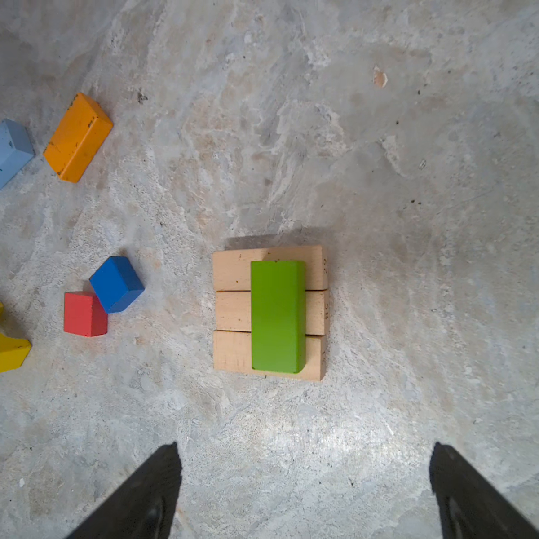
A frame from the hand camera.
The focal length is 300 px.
Suppose the image is cut in two down the middle and only the left piece is saved. Is the blue cube at pixel <2, 154> in the saved piece? -> yes
To list the blue cube at pixel <2, 154> ahead of the green brick at pixel <278, 296> when naming things across the image from one edge to the other, which edge, right or left, do you begin at? -> left
With x increasing to the right across the image, is the x-coordinate of the green brick at pixel <278, 296> greater than that of the red cube at pixel <83, 309>? -> yes
Towing the blue cube at pixel <2, 154> and the green brick at pixel <278, 296> away from the lens together, is the blue cube at pixel <2, 154> the trailing one? -> no
Would the red cube at pixel <83, 309> survive a crop that discards the right half of the image? -> yes
Moving at the same steady speed straight from the camera, which could the gripper reach first, the green brick at pixel <278, 296> or the blue cube at pixel <2, 154>? -> the green brick
